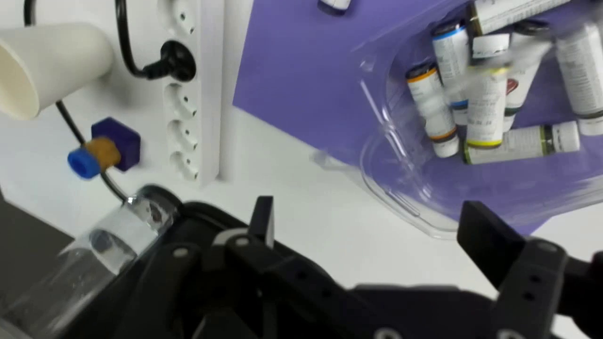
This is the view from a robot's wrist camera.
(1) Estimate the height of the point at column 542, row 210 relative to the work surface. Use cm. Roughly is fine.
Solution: Approximately 0 cm
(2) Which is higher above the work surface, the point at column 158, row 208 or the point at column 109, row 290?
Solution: The point at column 109, row 290
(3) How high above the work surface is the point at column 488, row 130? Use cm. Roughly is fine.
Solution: Approximately 5 cm
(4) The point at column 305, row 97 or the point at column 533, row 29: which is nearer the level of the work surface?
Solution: The point at column 305, row 97
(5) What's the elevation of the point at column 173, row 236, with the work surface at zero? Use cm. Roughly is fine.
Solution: Approximately 4 cm
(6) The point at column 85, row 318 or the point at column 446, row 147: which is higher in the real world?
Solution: The point at column 85, row 318
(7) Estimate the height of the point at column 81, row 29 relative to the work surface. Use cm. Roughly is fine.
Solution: Approximately 2 cm
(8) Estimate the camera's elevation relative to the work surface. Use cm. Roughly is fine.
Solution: Approximately 31 cm
